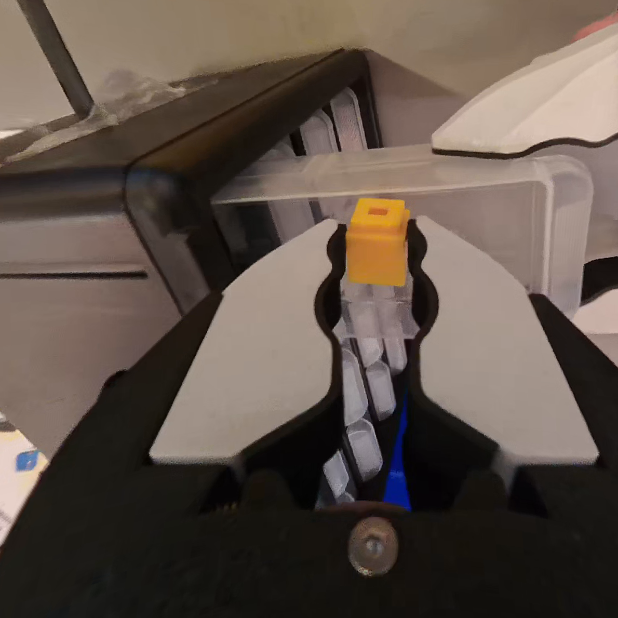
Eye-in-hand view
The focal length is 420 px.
From the viewpoint of this photo, the small orange block @ (375, 250) is 12.3 centimetres away.
A string stretched from the point at (396, 574) to the point at (177, 10) would measure 34.9 centimetres.
From the lens, the point at (177, 10) is about 28.5 centimetres away.
Of the point at (372, 317) and the black cabinet @ (43, 242), nearest the camera position is the black cabinet @ (43, 242).
The direct distance between the black cabinet @ (43, 242) and the small orange block @ (375, 250) works out to 9.9 centimetres.
In the real scene, the point at (173, 40) and the point at (237, 340) are separated by 30.6 centimetres, point to point.
The scene depth at the point at (237, 340) is 8.7 centimetres.
The camera is separated from the point at (244, 242) by 14.5 centimetres.
